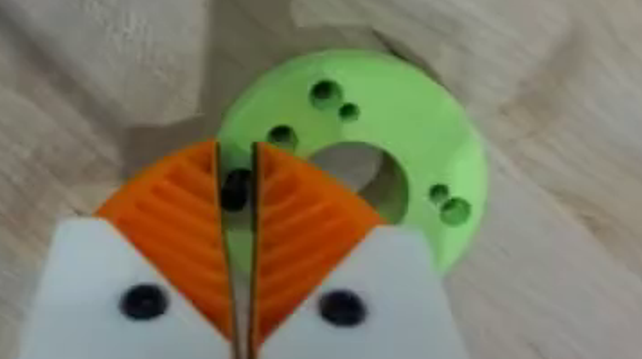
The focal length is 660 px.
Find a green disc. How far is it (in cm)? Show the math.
Location: (342, 96)
Endpoints: (249, 88), (484, 194)
Apparent span = √((484 − 249)² + (194 − 88)²) = 258 px
True span ≈ 8.1 cm
Distance = focal length × true span / apparent span = 660 × 8.1 / 258 = 20.7 cm
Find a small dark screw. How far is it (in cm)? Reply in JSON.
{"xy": [342, 306], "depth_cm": 13.5}
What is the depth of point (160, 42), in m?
0.209
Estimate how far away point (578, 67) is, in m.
0.215
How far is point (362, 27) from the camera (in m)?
0.208
